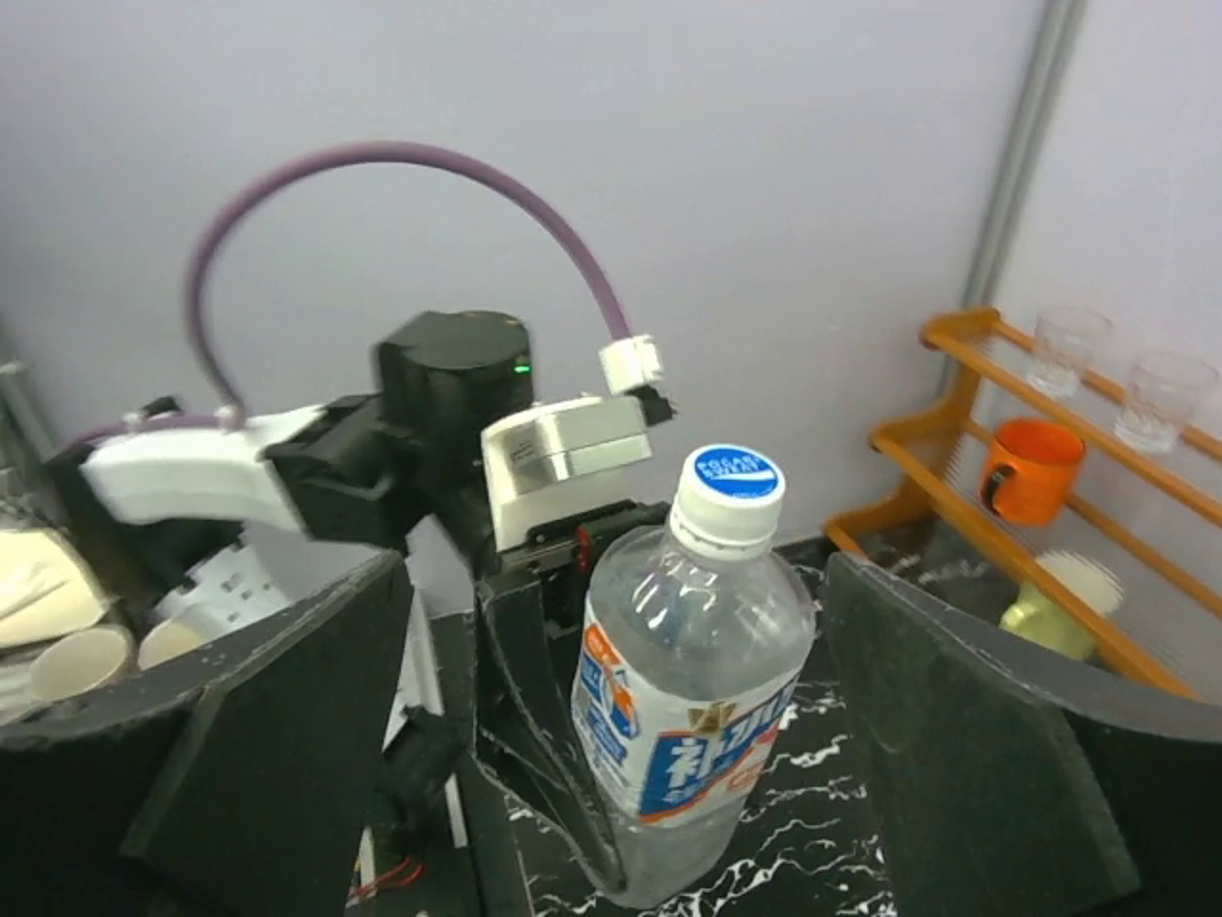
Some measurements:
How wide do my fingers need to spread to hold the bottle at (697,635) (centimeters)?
7 cm.
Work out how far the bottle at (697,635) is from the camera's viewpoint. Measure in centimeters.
22 cm.
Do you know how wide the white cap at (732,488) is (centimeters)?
3 cm.
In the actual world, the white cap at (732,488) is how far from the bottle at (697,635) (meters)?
0.04 m.
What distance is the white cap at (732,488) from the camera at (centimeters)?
21 cm.
